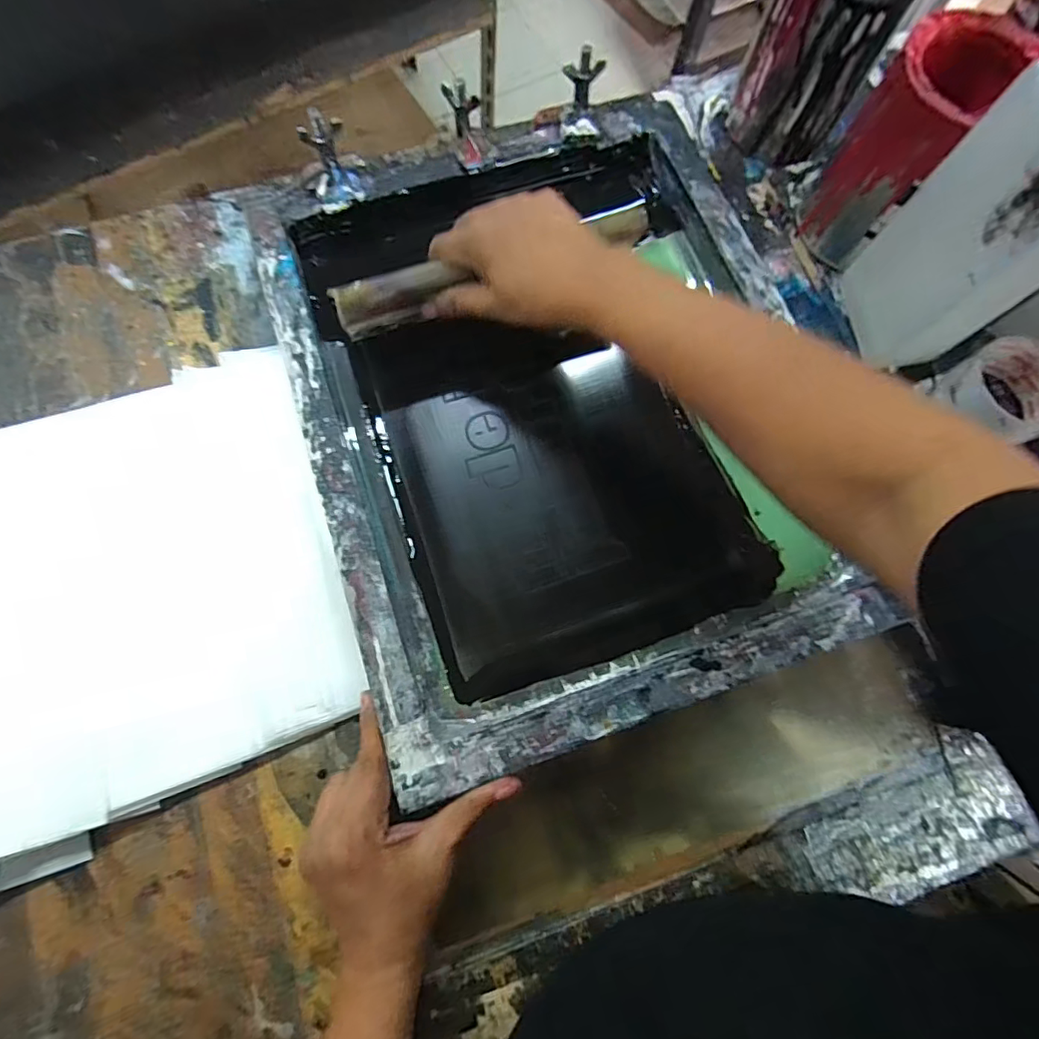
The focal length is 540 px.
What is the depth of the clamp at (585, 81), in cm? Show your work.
Edge pixels: (600, 59), (578, 112)
True size ≈ 5.1 cm
Apparent size = √((600 − 578)² + (112 − 59)²) = 57 px
Distance from the camera = focal length × true size ÷ apparent size = 540 × 5.1 ÷ 57 = 48.3 cm
